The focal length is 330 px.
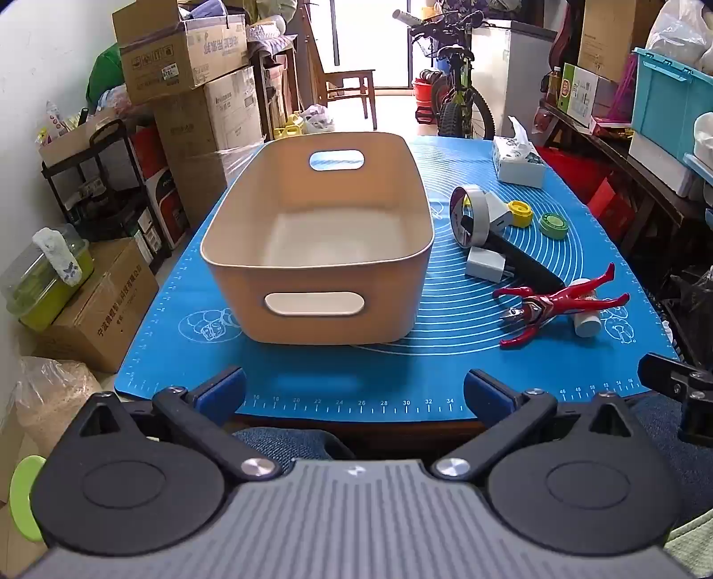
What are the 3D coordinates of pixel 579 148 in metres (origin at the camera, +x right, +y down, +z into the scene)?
(0.976, -0.633, 1.130)

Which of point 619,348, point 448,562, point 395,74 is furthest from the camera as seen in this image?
point 395,74

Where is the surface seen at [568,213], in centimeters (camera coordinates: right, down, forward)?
(37.4, -13.9, 49.5)

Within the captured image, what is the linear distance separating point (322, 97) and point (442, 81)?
78.5 cm

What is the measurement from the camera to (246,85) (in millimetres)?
1102

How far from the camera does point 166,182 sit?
1.111 metres

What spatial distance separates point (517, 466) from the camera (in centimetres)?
5.6

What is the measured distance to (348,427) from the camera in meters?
0.276

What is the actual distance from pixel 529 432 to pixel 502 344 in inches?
10.52

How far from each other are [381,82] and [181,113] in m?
2.641

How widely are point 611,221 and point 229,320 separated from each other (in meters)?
1.103

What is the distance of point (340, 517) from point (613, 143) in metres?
1.257

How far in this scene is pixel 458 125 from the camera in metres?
0.864

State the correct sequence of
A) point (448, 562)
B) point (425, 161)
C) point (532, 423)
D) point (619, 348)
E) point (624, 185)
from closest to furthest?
1. point (448, 562)
2. point (532, 423)
3. point (619, 348)
4. point (425, 161)
5. point (624, 185)

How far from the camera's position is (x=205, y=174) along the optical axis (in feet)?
3.561

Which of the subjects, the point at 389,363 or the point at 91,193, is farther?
the point at 91,193

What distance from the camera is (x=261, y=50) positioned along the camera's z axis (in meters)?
1.055

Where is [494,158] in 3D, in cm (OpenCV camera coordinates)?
(27.8, -27.0, 60.0)

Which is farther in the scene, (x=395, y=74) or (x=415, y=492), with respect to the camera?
(x=395, y=74)

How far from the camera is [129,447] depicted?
5.7cm

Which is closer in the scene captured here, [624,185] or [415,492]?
[415,492]

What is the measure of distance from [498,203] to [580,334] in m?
0.222

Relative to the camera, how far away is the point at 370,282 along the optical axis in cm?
25.2
